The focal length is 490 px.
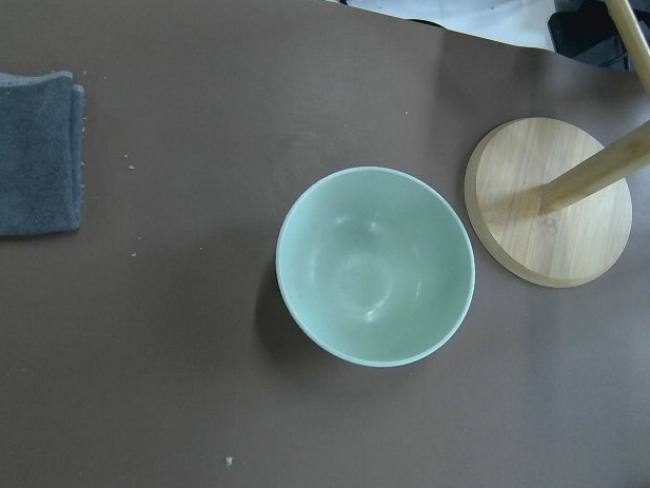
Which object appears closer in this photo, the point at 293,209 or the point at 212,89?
the point at 293,209

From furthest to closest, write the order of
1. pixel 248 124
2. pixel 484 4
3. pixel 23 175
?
pixel 484 4 → pixel 248 124 → pixel 23 175

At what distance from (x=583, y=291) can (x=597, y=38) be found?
347mm

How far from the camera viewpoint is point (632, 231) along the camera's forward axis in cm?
42.5

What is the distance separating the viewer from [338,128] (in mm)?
405

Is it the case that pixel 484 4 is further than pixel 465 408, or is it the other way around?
pixel 484 4

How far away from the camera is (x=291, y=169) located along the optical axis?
0.39 meters

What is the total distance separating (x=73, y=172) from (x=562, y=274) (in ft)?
1.26

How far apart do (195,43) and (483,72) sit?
255 mm

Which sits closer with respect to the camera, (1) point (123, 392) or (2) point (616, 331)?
(1) point (123, 392)

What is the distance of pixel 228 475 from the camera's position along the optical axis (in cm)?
32.5

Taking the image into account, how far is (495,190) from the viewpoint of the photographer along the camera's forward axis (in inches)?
15.76

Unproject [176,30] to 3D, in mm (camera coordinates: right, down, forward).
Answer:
(-123, -178, 404)

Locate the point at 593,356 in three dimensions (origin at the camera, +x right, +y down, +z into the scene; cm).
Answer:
(21.5, 9.0, 38.9)

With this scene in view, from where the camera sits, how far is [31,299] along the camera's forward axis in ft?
1.09

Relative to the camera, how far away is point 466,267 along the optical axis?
0.33m

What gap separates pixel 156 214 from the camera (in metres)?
0.36

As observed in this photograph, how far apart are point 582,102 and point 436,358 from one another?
28.2 cm

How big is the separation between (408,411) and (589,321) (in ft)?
0.56

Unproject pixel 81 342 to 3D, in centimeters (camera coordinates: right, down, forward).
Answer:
(-16.5, 6.6, 33.1)

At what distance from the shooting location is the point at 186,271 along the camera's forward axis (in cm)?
35.5

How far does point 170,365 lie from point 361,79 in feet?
0.91

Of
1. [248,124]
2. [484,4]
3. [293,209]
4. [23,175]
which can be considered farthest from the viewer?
[484,4]
